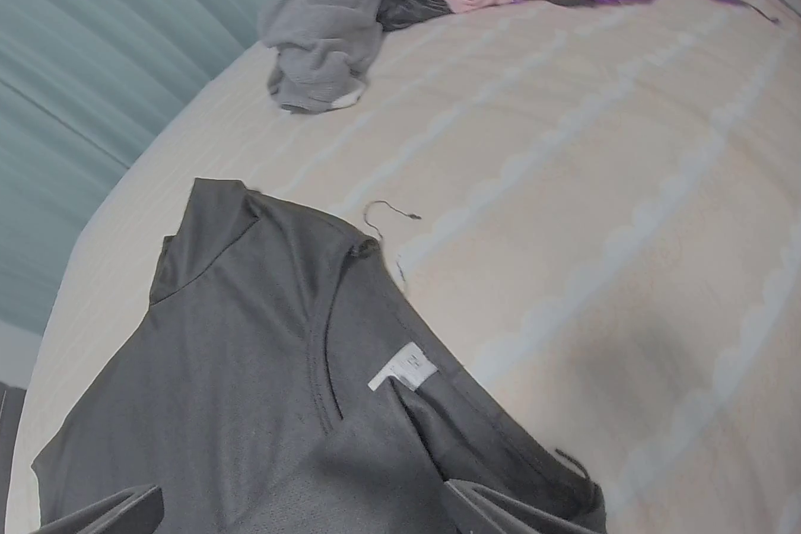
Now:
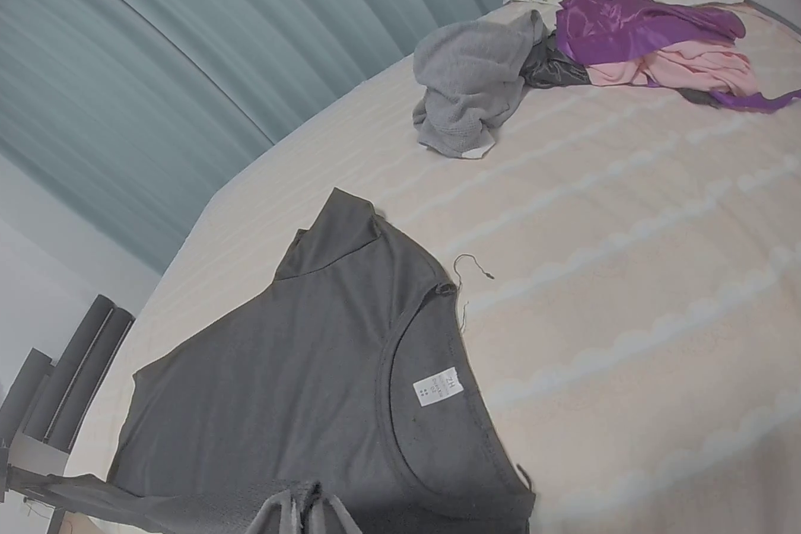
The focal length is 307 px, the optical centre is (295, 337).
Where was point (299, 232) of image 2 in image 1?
[166, 240]
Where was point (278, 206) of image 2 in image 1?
[141, 223]
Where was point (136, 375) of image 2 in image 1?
[34, 464]
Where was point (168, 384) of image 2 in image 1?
[69, 467]
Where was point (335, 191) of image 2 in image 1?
[196, 182]
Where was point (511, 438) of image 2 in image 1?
[530, 412]
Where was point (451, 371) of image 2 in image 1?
[411, 348]
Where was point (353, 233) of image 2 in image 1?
[228, 221]
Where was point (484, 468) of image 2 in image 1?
[512, 467]
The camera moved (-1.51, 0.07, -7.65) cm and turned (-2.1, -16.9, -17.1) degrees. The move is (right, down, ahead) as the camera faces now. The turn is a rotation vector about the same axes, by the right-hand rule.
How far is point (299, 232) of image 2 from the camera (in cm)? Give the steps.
Same point in image 1: (166, 240)
Lens distortion: too large to triangulate
Estimated depth ≈ 42.7 cm
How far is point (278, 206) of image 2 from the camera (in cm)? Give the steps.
Same point in image 1: (141, 223)
Lens distortion: too large to triangulate
Estimated depth ≈ 64.9 cm
